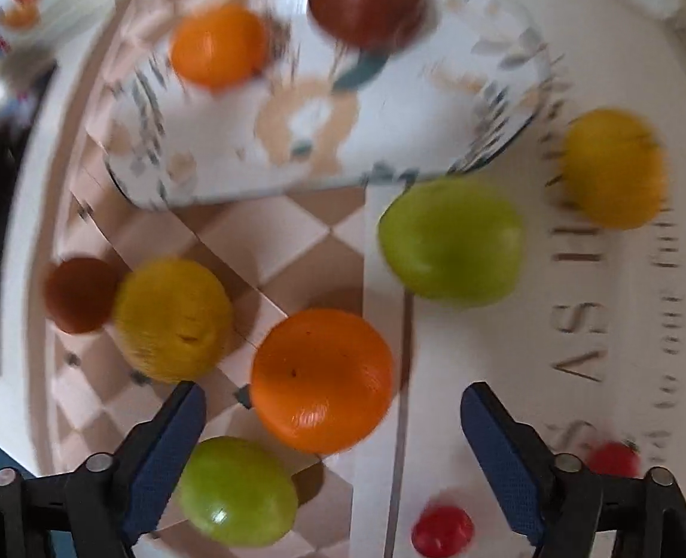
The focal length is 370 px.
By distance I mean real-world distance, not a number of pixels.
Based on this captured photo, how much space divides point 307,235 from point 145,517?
15.4 centimetres

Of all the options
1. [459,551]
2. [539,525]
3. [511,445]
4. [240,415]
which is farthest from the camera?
[240,415]

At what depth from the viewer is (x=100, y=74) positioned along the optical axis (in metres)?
0.270

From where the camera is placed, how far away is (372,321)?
17.9 centimetres

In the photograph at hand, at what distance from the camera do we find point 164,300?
0.151 metres

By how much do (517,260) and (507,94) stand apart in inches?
3.69

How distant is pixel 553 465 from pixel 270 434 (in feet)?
0.499

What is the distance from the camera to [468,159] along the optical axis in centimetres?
15.3

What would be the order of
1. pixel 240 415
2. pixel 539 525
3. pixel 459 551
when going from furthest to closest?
pixel 240 415 > pixel 459 551 > pixel 539 525

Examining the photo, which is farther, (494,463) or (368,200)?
(368,200)

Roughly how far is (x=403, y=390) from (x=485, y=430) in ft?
0.266

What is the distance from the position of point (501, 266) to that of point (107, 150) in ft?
0.815

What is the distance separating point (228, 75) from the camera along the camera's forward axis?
0.607ft

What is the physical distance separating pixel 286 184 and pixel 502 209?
0.098m

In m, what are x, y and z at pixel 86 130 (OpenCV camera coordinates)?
(-0.236, -0.139, 0.260)

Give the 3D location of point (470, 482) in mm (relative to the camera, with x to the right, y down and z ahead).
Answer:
(64, 101, 156)

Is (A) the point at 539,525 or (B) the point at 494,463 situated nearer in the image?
(A) the point at 539,525

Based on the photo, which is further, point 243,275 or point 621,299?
point 243,275

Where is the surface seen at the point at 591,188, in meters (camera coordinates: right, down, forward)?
(0.106, -0.039, 0.128)

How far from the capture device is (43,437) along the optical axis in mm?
234

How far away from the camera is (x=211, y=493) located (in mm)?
138

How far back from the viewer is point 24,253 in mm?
266

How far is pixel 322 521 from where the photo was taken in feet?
0.560
